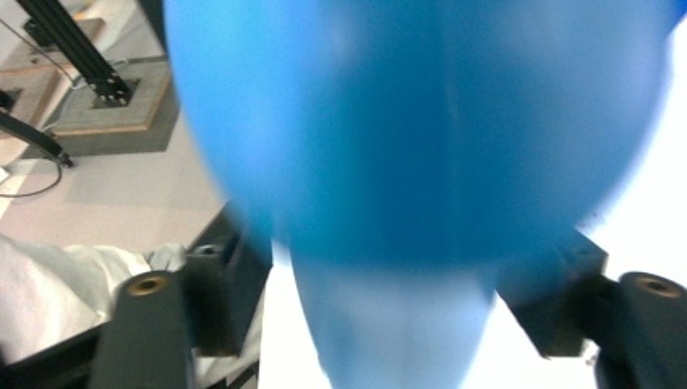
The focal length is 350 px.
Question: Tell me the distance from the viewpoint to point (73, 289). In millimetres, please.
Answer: 360 millimetres from the camera.

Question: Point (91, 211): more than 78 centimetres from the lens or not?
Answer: Yes.

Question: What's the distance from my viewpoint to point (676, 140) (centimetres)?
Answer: It's about 34.4 centimetres away.

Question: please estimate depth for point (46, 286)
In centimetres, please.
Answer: Close to 33.6 centimetres.

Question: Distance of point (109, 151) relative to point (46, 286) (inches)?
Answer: My estimate is 47.0 inches.

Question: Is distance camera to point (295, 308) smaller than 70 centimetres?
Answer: Yes.

